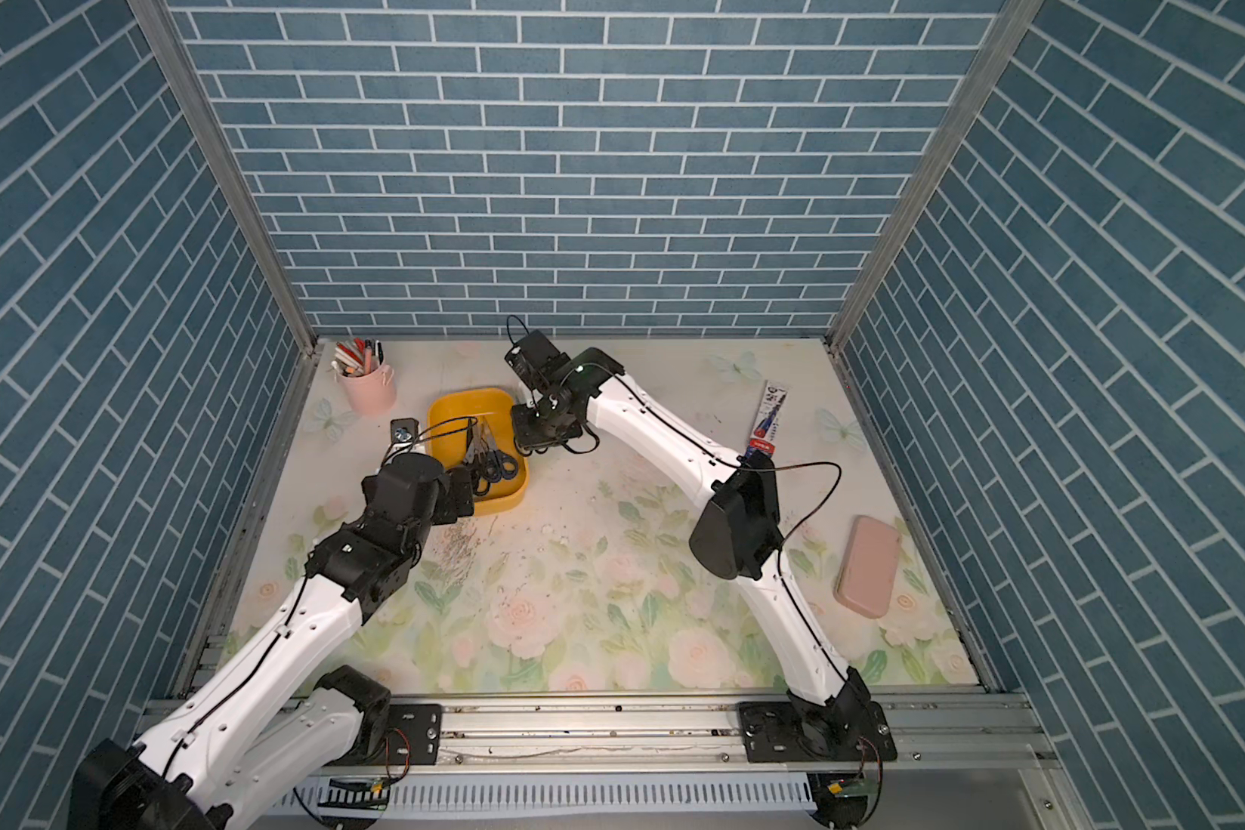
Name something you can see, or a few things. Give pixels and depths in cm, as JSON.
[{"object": "pens in pink cup", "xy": [358, 357], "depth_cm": 106.4}, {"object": "aluminium mounting rail", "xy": [965, 730], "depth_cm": 77.6}, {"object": "pink pen holder cup", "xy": [373, 393], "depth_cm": 107.1}]
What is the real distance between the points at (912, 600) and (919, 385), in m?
0.375
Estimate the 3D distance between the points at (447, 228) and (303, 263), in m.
0.312
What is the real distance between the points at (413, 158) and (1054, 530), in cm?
109.1
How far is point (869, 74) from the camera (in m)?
0.850
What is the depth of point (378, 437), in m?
1.071
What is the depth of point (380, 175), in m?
0.977
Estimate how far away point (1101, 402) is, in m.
0.672
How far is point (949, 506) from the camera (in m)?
0.935
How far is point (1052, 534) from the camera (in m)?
0.735
